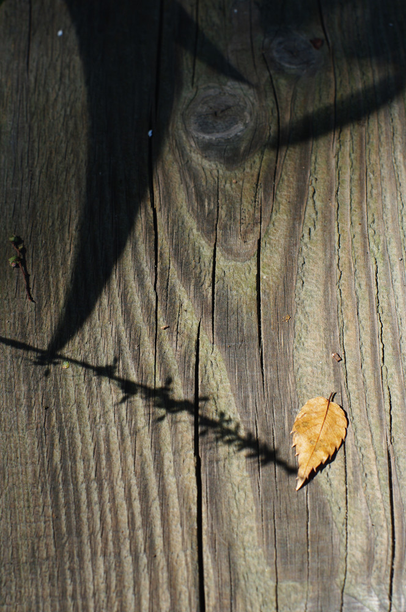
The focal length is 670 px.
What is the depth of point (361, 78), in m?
0.279
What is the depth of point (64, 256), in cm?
24.6
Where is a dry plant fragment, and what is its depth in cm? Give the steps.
Location: (317, 434)
Edges: (296, 490), (332, 393)
Span in the image = √((332 - 296)² + (490 - 393)²) = 103 px
True span ≈ 3.4 cm
Distance from the camera = focal length · true span / span in the image = 670 · 3.4 / 103 = 22.1 cm
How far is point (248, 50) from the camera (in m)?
0.290
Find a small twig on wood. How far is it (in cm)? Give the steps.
Location: (21, 262)
Edges: (13, 235), (30, 301)
Span in the image = √((30 - 13)² + (301 - 235)²) = 68 px
True span ≈ 2.5 cm
Distance from the camera = focal length · true span / span in the image = 670 · 2.5 / 68 = 24.6 cm
